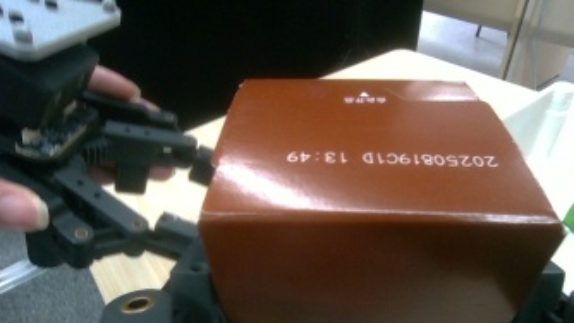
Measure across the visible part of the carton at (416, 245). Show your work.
True span ≈ 5.6 cm
Edge pixels: (205, 245), (559, 245)
Span in pixels = 559 - 205 = 354 px
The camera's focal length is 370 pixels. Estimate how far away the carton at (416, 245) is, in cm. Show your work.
Depth = focal length · true span / span in pixels = 370 · 5.6 / 354 = 5.9 cm
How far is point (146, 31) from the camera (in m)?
0.98
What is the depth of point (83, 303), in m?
1.08
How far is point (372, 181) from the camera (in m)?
0.06
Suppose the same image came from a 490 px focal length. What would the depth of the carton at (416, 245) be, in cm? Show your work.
Depth = focal length · true span / span in pixels = 490 · 5.6 / 354 = 7.8 cm
